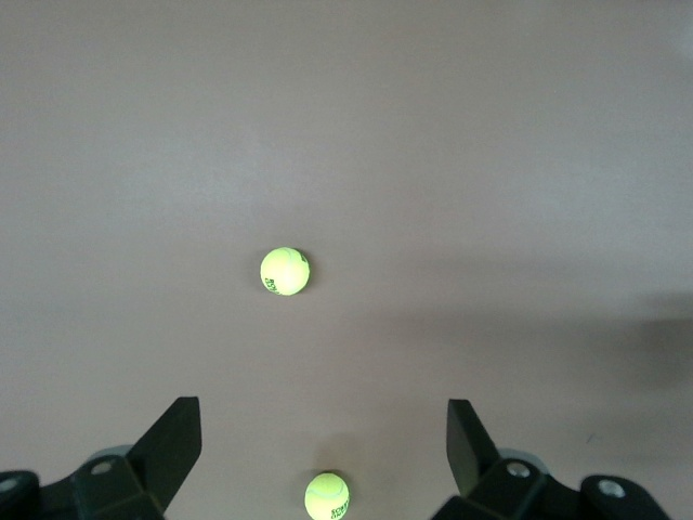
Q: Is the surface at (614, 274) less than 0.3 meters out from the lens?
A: no
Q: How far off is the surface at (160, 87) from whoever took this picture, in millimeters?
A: 604
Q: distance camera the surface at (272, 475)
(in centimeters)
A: 67.1
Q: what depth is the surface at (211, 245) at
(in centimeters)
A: 63.0
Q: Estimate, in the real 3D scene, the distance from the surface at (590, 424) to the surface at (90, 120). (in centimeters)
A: 89.1
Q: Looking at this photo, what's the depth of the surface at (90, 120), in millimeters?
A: 610
